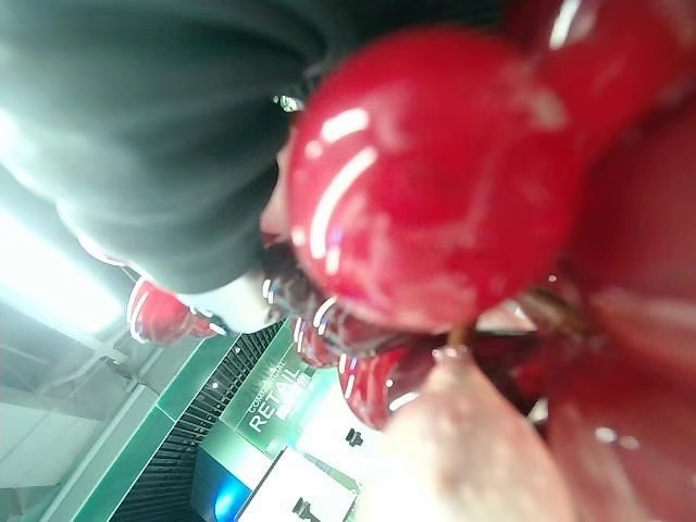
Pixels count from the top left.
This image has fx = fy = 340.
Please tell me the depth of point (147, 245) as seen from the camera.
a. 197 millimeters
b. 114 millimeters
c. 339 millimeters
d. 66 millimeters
d
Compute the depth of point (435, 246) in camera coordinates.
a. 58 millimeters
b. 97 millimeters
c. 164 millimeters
a
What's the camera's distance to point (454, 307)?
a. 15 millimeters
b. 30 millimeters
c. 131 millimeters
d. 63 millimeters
d
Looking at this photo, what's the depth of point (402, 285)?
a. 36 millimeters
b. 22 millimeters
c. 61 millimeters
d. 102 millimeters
c
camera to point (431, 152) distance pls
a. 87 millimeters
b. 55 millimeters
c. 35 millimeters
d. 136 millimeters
b
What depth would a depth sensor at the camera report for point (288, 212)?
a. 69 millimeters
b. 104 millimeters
a
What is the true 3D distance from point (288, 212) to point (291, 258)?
19 millimeters
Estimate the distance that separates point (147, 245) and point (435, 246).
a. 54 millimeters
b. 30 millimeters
a
